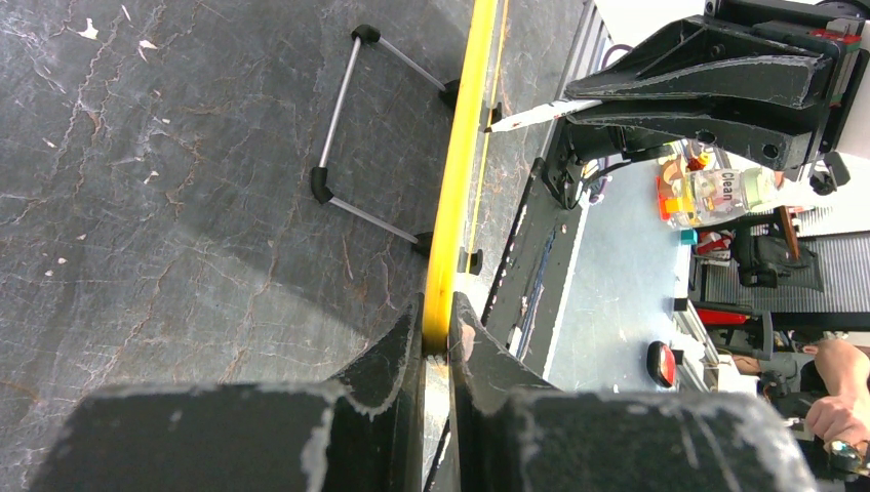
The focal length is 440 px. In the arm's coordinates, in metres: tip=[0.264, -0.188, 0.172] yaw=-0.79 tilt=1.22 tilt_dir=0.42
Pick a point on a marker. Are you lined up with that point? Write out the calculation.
Marker: at (554, 110)
Spot straight below the gripper: (245, 316)
Gap right in the picture ~ 0.120 m
Gap up in the picture ~ 0.123 m
Picture right, in the arm's axes = (cos(yaw), sin(yaw)) = (cos(-0.79), sin(-0.79)) = (0.704, -0.710)
Picture up, in the arm's axes = (-sin(yaw), cos(yaw)) = (0.710, 0.704)
Move = gap right * picture right + gap up * picture up = 0.120 * (0.704, -0.710) + 0.123 * (0.710, 0.704) = (0.172, 0.001) m
Goal = tip + move = (0.264, -0.188) + (0.172, 0.001) = (0.436, -0.187) m
Length of the move = sqrt(0.172**2 + 0.001**2) = 0.172 m
Lined up (within 0.02 m)? 0.172 >= 0.02, so no
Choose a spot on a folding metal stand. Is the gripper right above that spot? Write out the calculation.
Folding metal stand: at (366, 35)
Spot straight below the gripper: (245, 316)
Gap right in the picture ~ 0.075 m
Gap up in the picture ~ 0.224 m
Picture right, in the arm's axes = (cos(yaw), sin(yaw)) = (cos(-0.79), sin(-0.79)) = (0.704, -0.710)
Picture up, in the arm's axes = (-sin(yaw), cos(yaw)) = (0.710, 0.704)
Move = gap right * picture right + gap up * picture up = 0.075 * (0.704, -0.710) + 0.224 * (0.710, 0.704) = (0.212, 0.104) m
Goal = tip + move = (0.264, -0.188) + (0.212, 0.104) = (0.476, -0.084) m
Length of the move = sqrt(0.212**2 + 0.104**2) = 0.236 m
Lined up (within 0.02 m)? 0.236 >= 0.02, so no
